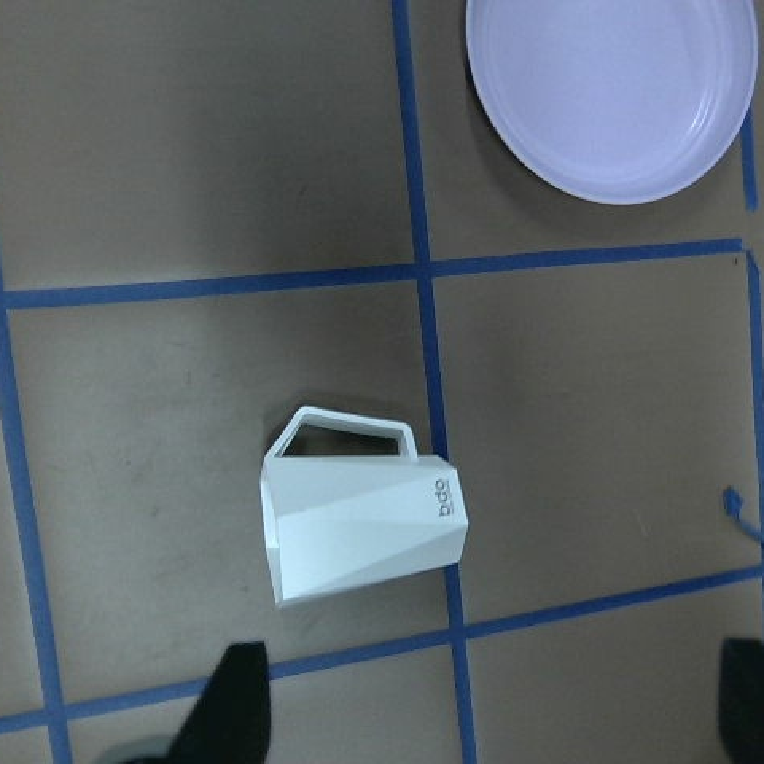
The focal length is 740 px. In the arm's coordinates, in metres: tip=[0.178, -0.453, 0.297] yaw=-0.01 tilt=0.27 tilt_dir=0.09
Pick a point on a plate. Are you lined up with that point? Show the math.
Plate: at (618, 96)
Where the gripper would land: (332, 441)
Gap right in the picture ≈ 0.189 m
Gap up in the picture ≈ 0.218 m
Picture right, in the arm's axes = (cos(yaw), sin(yaw)) = (cos(-0.01), sin(-0.01)) = (1.000, -0.010)
Picture up, in the arm's axes = (-sin(yaw), cos(yaw)) = (0.010, 1.000)
Move = gap right · picture right + gap up · picture up = 0.189 · (1.000, -0.010) + 0.218 · (0.010, 1.000) = (0.191, 0.216) m
New position = tip + move = (0.178, -0.453) + (0.191, 0.216) = (0.369, -0.237) m
Length of the move = √(0.191² + 0.216²) = 0.288 m
Lined up (within 0.02 m)? 0.288 ≥ 0.02, so no
